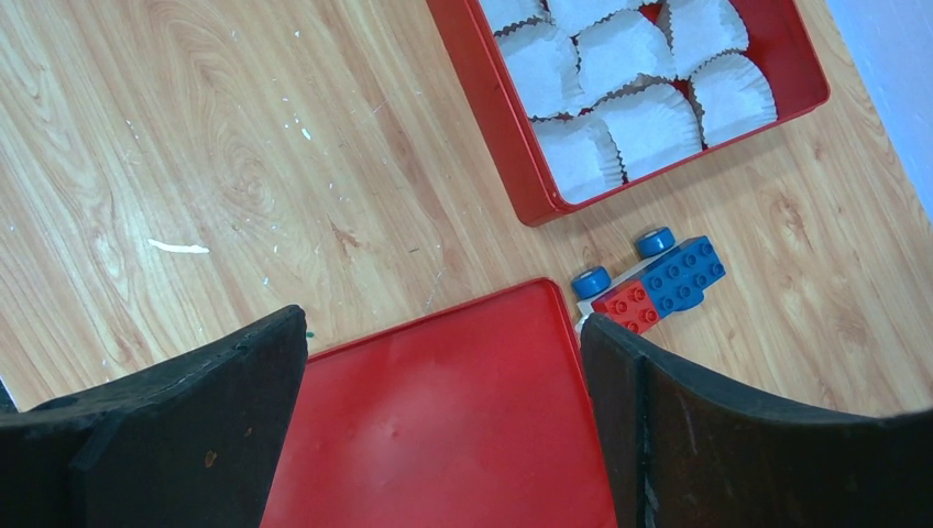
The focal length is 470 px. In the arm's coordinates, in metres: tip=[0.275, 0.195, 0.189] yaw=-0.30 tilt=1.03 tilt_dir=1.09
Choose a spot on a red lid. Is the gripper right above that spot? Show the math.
Red lid: at (440, 429)
Where the gripper would land: (381, 321)
Offset right in the picture ≈ 0.040 m
Offset up in the picture ≈ -0.073 m
Picture right, in the arm's axes = (cos(yaw), sin(yaw)) = (cos(-0.30), sin(-0.30)) = (0.955, -0.296)
Picture up, in the arm's axes = (-sin(yaw), cos(yaw)) = (0.296, 0.955)
Move = offset right × picture right + offset up × picture up = 0.040 × (0.955, -0.296) + (-0.073) × (0.296, 0.955) = (0.017, -0.082) m
New position = tip + move = (0.275, 0.195) + (0.017, -0.082) = (0.292, 0.113) m
Distance to move = √(0.017² + (-0.082)²) = 0.084 m
Lined up (within 0.02 m)? 0.084 ≥ 0.02, so no
